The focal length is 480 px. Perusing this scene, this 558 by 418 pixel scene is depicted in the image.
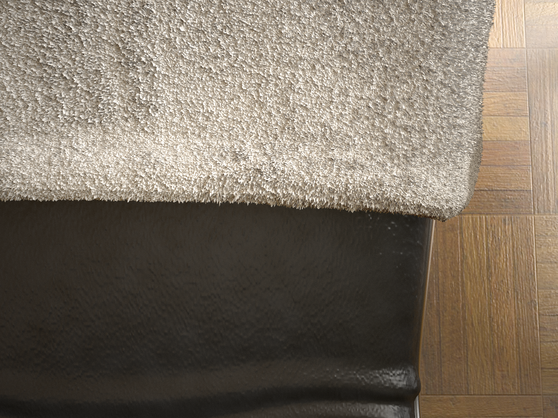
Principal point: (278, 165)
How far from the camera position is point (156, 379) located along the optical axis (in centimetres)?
38

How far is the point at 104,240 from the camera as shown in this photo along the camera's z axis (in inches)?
13.8

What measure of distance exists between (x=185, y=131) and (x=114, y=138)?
0.05 m

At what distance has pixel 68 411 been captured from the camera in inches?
15.4

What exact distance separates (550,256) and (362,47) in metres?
0.59

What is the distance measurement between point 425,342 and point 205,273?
48 cm

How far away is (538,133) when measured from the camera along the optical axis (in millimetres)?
737

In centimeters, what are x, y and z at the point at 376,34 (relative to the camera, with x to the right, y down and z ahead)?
(6, -8, 29)

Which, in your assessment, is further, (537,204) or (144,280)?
(537,204)

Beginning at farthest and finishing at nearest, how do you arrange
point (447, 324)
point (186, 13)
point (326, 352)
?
1. point (447, 324)
2. point (326, 352)
3. point (186, 13)

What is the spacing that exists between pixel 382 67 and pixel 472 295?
0.54 metres

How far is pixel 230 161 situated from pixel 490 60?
593 millimetres

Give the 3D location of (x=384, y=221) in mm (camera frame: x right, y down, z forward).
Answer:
(77, 40, 347)

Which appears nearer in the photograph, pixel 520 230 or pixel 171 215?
pixel 171 215

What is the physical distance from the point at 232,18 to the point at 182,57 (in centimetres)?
4

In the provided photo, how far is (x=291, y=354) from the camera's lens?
38 centimetres

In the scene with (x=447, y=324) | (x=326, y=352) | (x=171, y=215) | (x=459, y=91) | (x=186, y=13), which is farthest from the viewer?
(x=447, y=324)

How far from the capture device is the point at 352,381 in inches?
15.1

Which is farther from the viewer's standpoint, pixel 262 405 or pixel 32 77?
pixel 262 405

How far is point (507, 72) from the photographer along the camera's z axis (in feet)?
2.44

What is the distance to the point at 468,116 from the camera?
1.04 ft

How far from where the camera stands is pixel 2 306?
0.37 metres

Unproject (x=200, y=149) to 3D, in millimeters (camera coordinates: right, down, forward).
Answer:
(-49, -10, 304)
